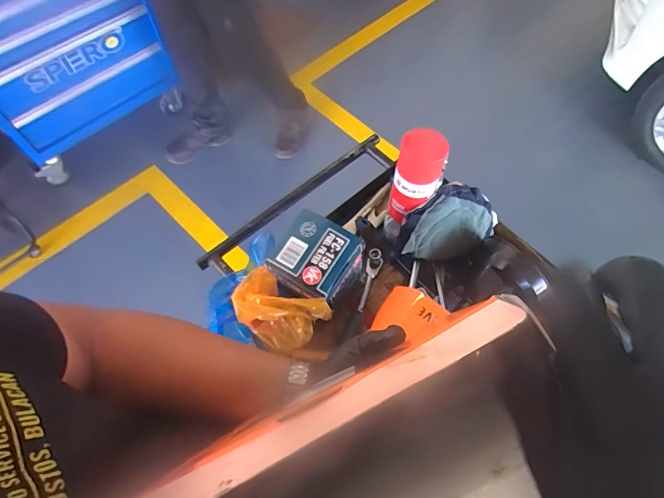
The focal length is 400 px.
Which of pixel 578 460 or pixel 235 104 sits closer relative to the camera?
pixel 578 460

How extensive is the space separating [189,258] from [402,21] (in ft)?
5.752

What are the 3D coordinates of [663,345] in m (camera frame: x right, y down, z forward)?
(0.114, 0.033, 0.133)

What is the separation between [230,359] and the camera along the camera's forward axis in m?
0.428

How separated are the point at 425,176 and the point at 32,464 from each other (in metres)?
0.507

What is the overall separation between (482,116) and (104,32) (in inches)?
68.79

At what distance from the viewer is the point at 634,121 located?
1816mm

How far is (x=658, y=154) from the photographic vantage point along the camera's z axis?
71.41 inches

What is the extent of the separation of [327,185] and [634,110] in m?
1.775

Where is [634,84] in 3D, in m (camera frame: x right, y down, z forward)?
(1.339, -0.730, 1.755)

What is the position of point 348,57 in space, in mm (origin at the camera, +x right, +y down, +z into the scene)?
(92, -1027, 2180)

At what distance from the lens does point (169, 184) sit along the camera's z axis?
181.2 centimetres

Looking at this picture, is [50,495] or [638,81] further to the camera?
[638,81]

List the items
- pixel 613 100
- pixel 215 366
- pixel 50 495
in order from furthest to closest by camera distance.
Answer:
pixel 613 100 > pixel 215 366 > pixel 50 495

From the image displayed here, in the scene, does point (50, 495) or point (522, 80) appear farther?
point (522, 80)

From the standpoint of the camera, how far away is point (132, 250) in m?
1.761

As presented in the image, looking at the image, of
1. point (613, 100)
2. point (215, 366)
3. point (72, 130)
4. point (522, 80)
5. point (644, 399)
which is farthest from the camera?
point (522, 80)

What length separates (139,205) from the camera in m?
1.793

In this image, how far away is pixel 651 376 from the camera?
13.2 cm

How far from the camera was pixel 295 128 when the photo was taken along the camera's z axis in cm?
184.4

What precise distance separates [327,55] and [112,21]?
0.954m

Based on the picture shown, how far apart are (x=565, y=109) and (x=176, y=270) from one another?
2.013 meters

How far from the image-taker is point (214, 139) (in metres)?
1.883
